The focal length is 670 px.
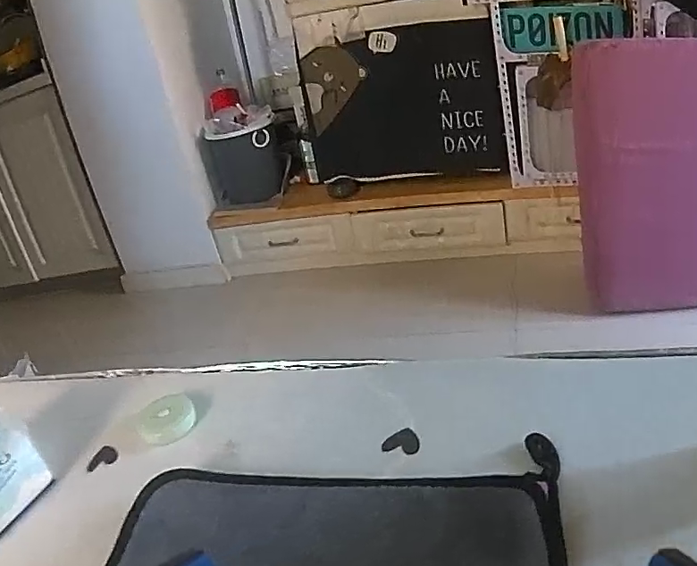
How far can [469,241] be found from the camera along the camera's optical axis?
204.5 centimetres

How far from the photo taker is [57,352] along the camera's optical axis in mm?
2243

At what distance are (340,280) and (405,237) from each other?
0.836 ft

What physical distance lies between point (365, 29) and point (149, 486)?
169.6cm

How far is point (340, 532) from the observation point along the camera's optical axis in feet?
1.28

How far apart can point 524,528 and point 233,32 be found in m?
2.30

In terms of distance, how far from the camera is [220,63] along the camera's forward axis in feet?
7.60

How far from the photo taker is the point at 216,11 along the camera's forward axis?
7.454 ft

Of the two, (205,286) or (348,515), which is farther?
(205,286)

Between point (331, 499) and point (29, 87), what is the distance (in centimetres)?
221.8

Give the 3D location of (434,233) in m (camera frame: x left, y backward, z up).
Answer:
(-0.265, -2.061, 0.156)

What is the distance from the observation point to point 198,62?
2.19 meters

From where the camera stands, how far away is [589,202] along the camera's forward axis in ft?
5.41

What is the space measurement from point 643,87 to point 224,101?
4.435 feet

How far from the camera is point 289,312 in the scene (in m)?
2.08

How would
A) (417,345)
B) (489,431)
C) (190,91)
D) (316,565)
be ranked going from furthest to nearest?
(190,91)
(417,345)
(489,431)
(316,565)

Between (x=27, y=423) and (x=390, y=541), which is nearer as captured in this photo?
(x=390, y=541)

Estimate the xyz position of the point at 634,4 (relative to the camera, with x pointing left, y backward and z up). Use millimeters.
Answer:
(-732, -1570, 785)

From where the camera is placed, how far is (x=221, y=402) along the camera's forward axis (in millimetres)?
549

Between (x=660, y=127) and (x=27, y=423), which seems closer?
(x=27, y=423)

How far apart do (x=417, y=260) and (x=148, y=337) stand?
92.0 centimetres

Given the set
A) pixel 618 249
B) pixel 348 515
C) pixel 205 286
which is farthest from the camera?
pixel 205 286

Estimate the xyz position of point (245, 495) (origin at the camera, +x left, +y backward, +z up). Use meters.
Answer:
(0.073, -0.436, -0.143)
